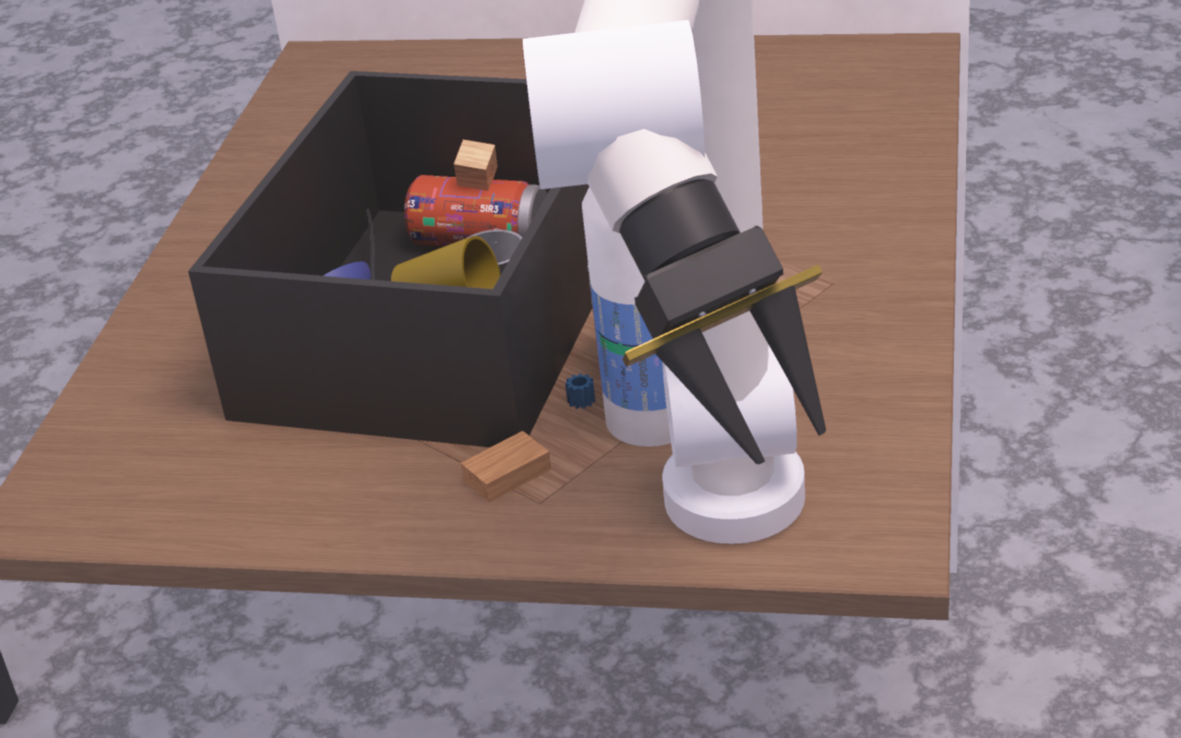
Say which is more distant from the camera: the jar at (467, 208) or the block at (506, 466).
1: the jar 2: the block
1
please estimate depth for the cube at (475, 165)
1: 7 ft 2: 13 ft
1
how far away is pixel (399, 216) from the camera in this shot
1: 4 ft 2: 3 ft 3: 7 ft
3
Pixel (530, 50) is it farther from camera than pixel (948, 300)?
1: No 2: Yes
1
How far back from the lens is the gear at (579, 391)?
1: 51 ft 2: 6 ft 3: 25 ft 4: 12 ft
2
